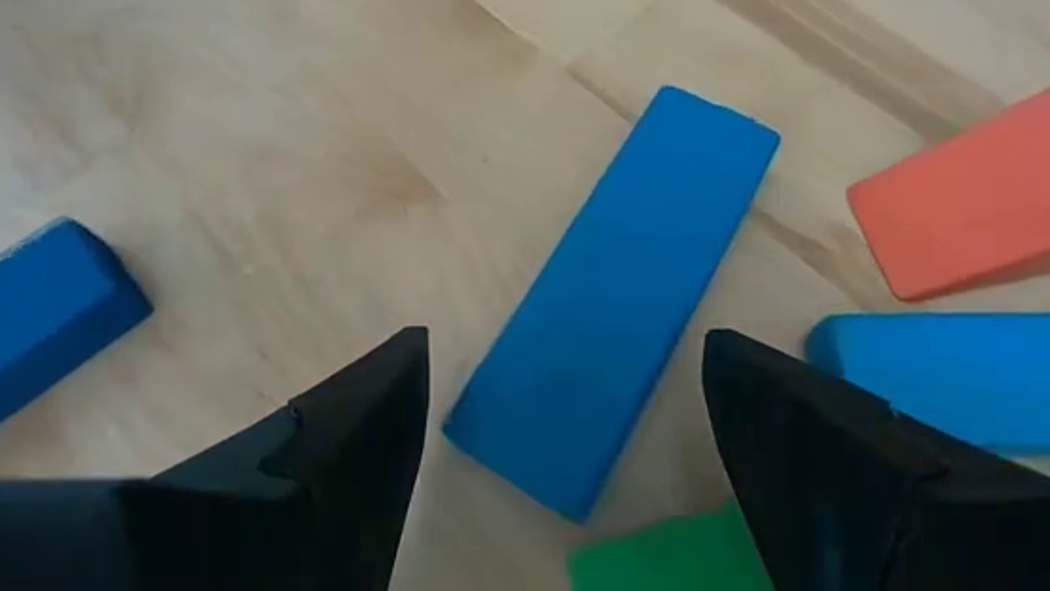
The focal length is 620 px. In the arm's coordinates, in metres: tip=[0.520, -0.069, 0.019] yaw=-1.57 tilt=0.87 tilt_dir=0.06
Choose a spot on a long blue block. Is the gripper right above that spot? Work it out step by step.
Long blue block: at (616, 296)
Where the gripper would land: (573, 367)
Gap right in the image ~ 0.009 m
Gap up in the image ~ 0.013 m
Image right, in the arm's axes = (cos(yaw), sin(yaw)) = (cos(-1.57), sin(-1.57)) = (0.001, -1.000)
Image up, in the arm's axes = (-sin(yaw), cos(yaw)) = (1.000, 0.001)
Move = gap right * image right + gap up * image up = 0.009 * (0.001, -1.000) + 0.013 * (1.000, 0.001) = (0.013, -0.009) m
Target = tip + move = (0.520, -0.069) + (0.013, -0.009) = (0.533, -0.078) m
Distance to move = sqrt(0.013**2 + (-0.009)**2) = 0.016 m
Lined up (within 0.02 m)? 0.016 < 0.02, so yes
